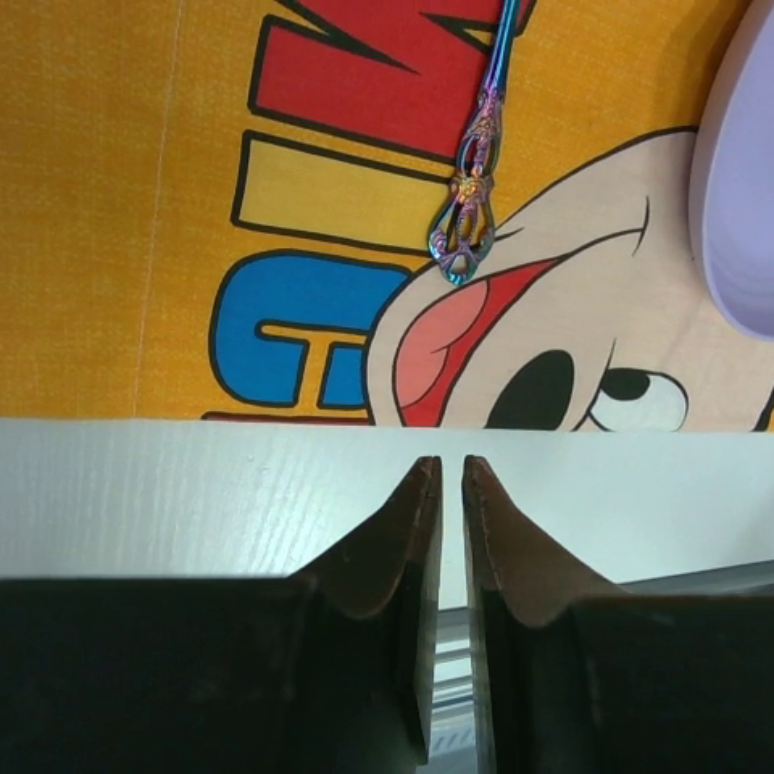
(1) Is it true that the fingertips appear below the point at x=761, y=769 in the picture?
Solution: no
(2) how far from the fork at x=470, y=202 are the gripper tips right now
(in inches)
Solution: 4.1 in
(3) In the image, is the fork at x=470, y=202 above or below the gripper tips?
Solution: above
